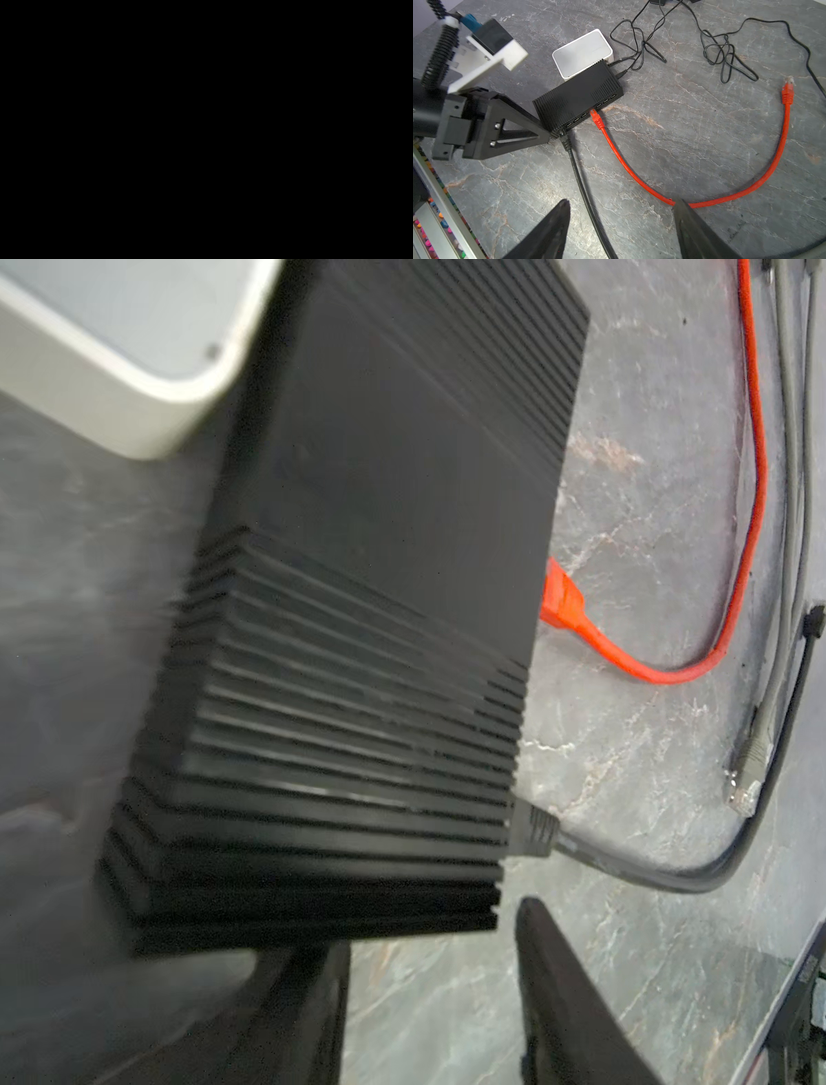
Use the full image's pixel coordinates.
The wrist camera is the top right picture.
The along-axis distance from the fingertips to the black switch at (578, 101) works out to seventeen centimetres.
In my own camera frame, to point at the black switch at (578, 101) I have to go up.
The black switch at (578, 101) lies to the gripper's left.
